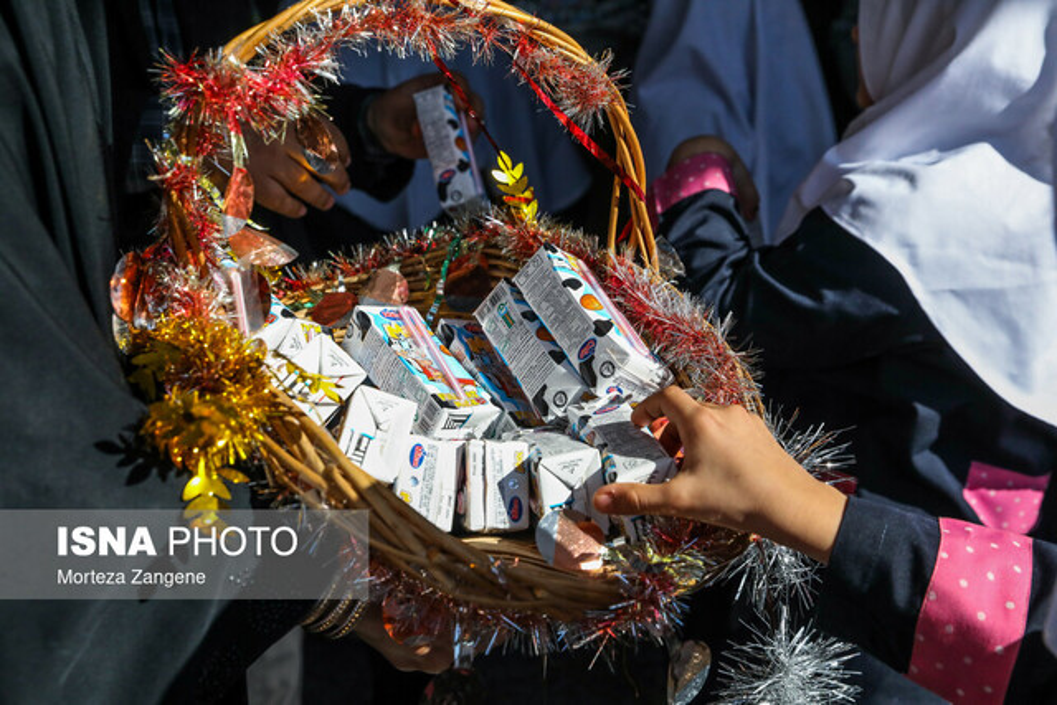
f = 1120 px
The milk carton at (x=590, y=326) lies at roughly 64 centimetres from the camera.
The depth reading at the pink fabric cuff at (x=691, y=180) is 82 centimetres.
